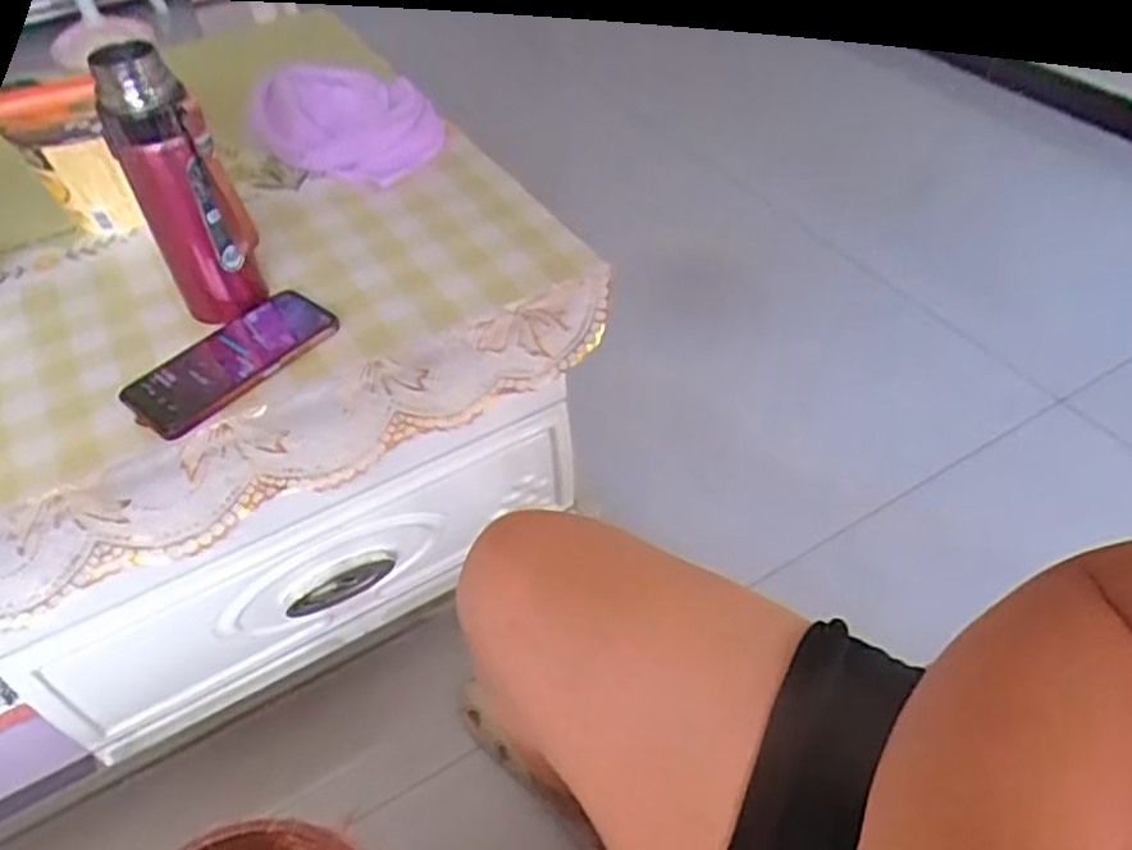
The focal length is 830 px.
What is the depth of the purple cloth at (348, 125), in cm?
88.1
